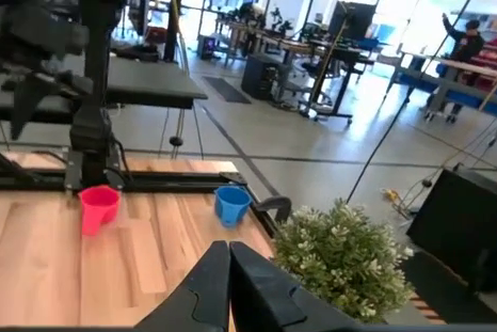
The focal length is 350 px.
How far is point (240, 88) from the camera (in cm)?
590.7
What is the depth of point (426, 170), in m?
3.955
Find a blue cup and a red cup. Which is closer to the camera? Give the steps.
Blue cup: pixel (234, 199), depth ~ 79.9 cm
Red cup: pixel (100, 198), depth ~ 71.4 cm
Comparison: 71.4 < 79.9
Closer to the camera: red cup
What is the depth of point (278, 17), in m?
5.165
